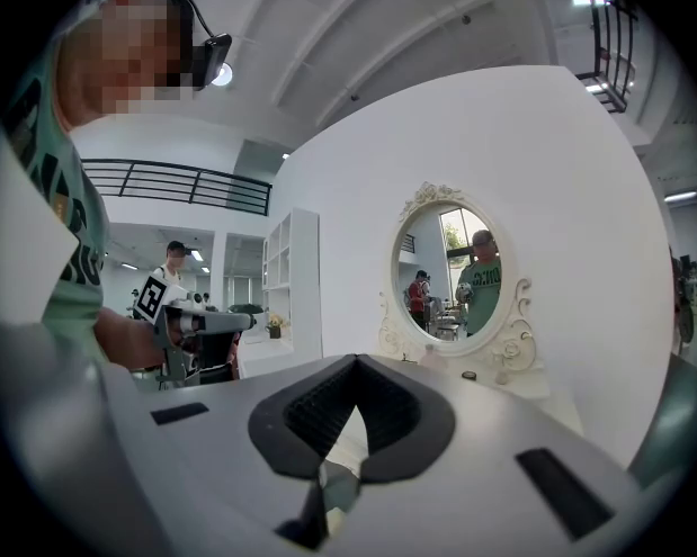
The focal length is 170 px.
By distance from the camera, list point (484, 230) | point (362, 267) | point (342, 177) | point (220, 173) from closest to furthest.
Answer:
point (484, 230)
point (362, 267)
point (342, 177)
point (220, 173)

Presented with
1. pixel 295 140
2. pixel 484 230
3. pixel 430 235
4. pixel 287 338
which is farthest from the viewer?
pixel 295 140

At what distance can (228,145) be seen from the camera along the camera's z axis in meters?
2.92

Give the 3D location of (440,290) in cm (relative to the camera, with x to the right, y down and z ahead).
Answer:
(36.9, 5.1, 62.6)

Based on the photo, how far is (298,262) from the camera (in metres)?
1.29

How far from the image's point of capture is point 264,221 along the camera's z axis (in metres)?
3.16

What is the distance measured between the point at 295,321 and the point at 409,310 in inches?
33.52

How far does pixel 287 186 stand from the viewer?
2.31m

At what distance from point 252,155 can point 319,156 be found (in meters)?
3.62

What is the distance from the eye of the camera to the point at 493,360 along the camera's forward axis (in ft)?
1.41

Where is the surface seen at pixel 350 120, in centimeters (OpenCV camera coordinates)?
(0.8, -136.9, 115.0)

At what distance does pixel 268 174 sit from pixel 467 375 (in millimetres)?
5273

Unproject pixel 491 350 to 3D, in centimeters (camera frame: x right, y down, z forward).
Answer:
(47.8, 24.7, 44.2)

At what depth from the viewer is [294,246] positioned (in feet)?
4.22

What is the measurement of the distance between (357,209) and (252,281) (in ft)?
14.21

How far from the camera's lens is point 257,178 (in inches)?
144.90

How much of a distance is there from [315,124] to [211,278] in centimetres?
526.2

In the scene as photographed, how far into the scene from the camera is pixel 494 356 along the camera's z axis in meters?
0.43

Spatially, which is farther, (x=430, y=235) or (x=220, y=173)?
(x=220, y=173)

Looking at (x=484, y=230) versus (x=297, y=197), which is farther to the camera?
(x=297, y=197)

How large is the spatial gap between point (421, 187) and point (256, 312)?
8.053ft

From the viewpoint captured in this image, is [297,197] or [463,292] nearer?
[463,292]

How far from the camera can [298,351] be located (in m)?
1.21
